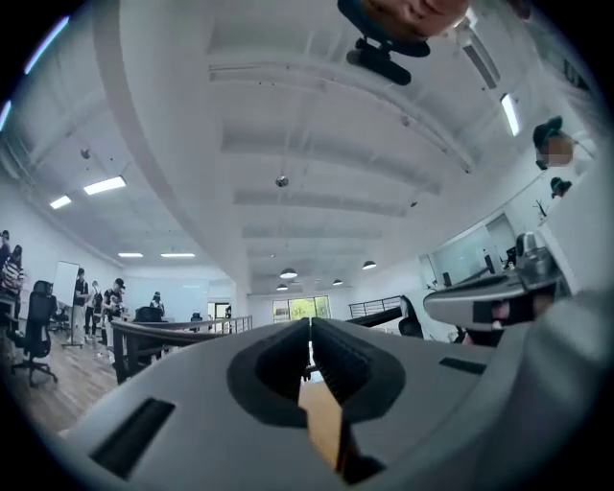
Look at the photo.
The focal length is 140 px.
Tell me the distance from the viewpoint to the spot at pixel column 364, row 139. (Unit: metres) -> 2.158 metres.
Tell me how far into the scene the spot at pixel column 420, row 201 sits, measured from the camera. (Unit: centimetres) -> 372.0 centimetres.
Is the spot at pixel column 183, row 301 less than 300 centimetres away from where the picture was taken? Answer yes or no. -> No.
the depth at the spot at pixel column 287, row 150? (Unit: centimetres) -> 218.0 centimetres.
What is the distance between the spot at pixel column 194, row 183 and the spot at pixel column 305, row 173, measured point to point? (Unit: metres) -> 2.016 metres.
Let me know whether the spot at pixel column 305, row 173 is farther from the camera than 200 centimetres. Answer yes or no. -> Yes.
